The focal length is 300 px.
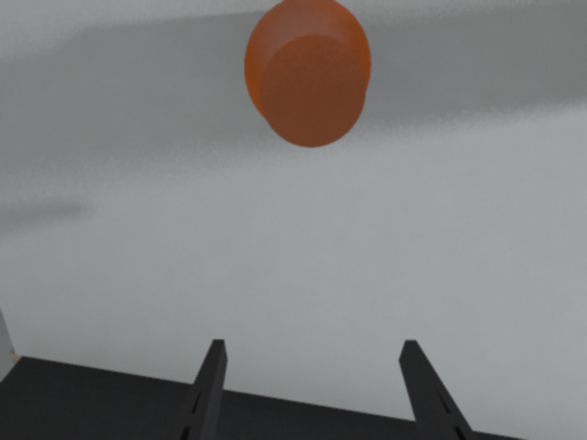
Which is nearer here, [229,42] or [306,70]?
[306,70]

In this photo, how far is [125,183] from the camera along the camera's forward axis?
272mm

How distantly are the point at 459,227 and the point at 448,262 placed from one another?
4.6 cm

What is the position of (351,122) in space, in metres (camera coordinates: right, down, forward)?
(0.017, -0.029, 0.089)

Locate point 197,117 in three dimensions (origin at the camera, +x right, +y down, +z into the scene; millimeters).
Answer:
(-76, -82, 239)

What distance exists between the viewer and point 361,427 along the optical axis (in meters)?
0.521

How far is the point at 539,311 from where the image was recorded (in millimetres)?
363

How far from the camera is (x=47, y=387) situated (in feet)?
1.416

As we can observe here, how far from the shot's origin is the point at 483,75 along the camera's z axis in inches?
8.72

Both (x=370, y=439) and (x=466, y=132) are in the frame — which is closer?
(x=466, y=132)

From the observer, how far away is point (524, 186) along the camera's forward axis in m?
0.271

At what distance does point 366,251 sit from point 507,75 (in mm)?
186

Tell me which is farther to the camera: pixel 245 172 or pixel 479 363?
pixel 479 363

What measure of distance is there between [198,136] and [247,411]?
44.8cm

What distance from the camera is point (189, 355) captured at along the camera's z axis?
0.417 metres

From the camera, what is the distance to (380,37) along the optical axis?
209mm

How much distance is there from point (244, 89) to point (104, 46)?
101mm
